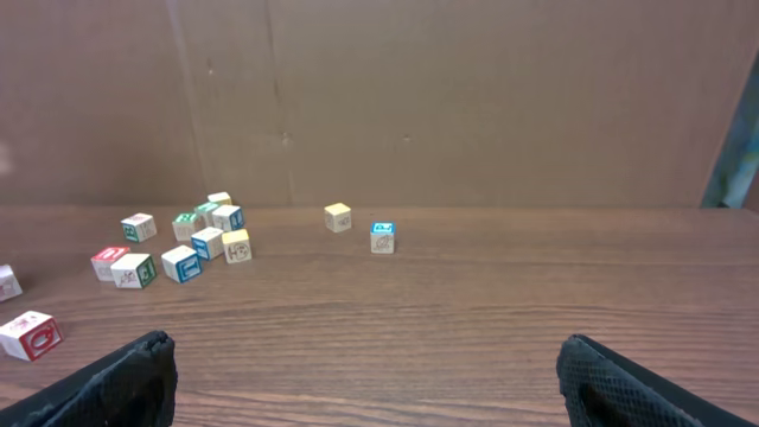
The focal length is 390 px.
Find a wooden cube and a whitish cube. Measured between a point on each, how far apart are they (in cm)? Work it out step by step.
Wooden cube: at (133, 271), depth ≈ 43.5 cm
Whitish cube: at (180, 260), depth ≈ 45.1 cm
Gap in the image plane ≈ 4.8 cm
Depth gap = 45.1 - 43.5 = 1.6 cm
Distance = sqrt(gap in the image plane^2 + depth gap^2) = sqrt(4.8^2 + 1.6^2) = 5.1 cm
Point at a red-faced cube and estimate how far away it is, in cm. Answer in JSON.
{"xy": [30, 333], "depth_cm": 34.2}
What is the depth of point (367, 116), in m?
0.583
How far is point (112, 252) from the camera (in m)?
0.464
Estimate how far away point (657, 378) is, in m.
0.070
